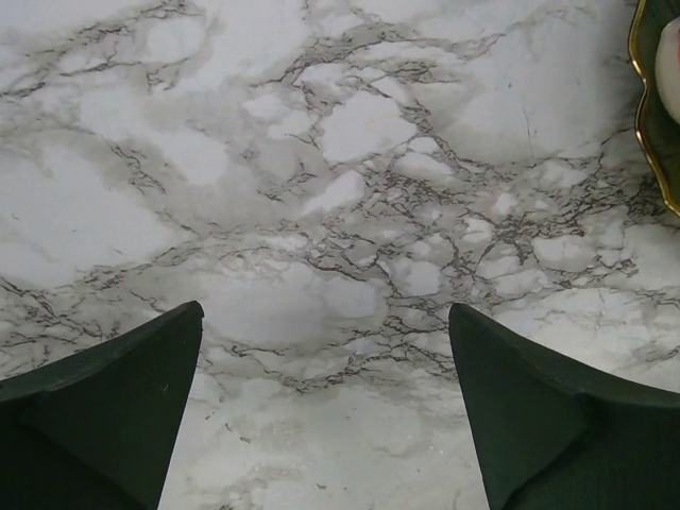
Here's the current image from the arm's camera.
- Find the difference in distance from the camera, the spot at (x=248, y=232) versus the spot at (x=171, y=398). I need it in mm.
- Looks like 126 mm.
- Find the difference in distance from the camera, the spot at (x=318, y=381) versus the spot at (x=53, y=482). I need it in mm.
- Looks like 177 mm.
- Find the difference in distance from the camera, the spot at (x=210, y=180) versus the spot at (x=598, y=380). I need it in mm.
- Looks like 170 mm.
- The spot at (x=117, y=260) is how far from the camera in mm?
- Roughly 247 mm.
- How distant is the spot at (x=598, y=380) from the spot at (x=248, y=232) in mm?
- My estimate is 205 mm.
